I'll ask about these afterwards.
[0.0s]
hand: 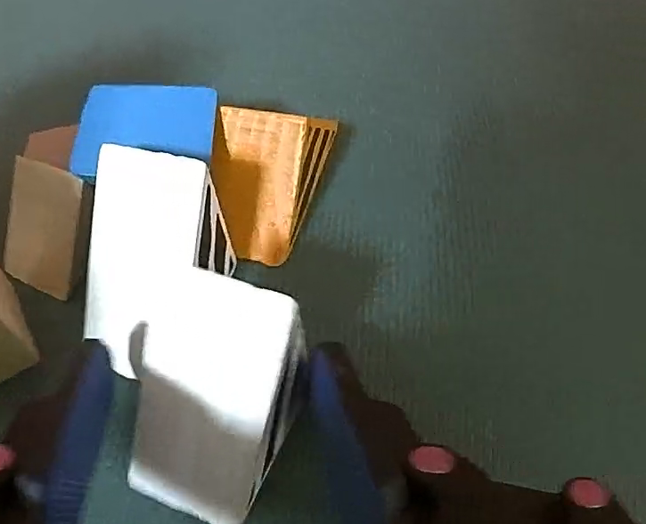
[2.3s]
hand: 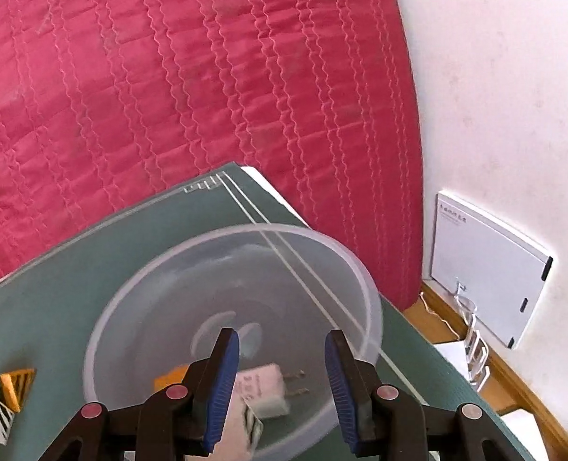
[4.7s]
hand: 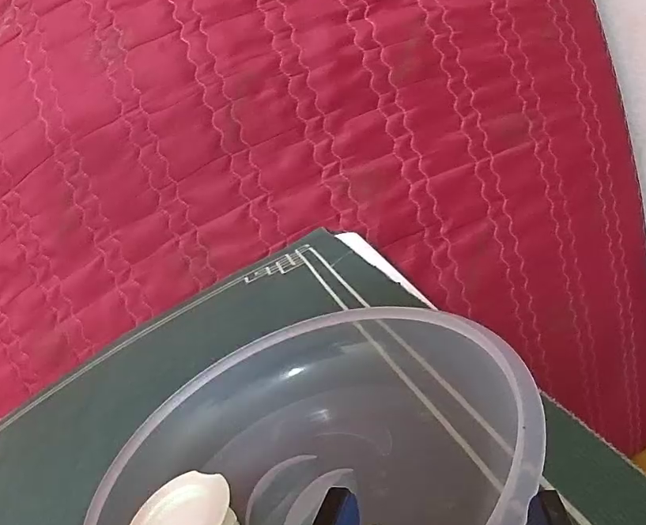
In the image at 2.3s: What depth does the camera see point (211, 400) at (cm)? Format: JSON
{"answer_cm": 7.0}
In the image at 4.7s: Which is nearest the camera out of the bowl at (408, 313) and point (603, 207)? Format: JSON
{"answer": "bowl at (408, 313)"}
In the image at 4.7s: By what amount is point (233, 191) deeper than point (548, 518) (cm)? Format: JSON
{"answer_cm": 52.6}
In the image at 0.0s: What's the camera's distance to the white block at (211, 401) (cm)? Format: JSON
{"answer_cm": 10.6}
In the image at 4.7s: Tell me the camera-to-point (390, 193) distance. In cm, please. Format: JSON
{"answer_cm": 63.2}
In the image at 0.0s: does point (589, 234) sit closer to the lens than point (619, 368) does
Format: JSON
{"answer": false}
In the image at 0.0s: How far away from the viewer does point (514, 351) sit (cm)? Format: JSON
{"answer_cm": 13.3}
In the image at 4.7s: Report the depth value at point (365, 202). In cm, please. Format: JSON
{"answer_cm": 63.0}
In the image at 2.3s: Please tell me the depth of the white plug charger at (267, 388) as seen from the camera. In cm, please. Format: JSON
{"answer_cm": 14.7}
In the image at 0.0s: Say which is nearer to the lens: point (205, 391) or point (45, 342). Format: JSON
{"answer": "point (205, 391)"}
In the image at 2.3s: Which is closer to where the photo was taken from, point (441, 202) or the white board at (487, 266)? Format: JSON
{"answer": "white board at (487, 266)"}
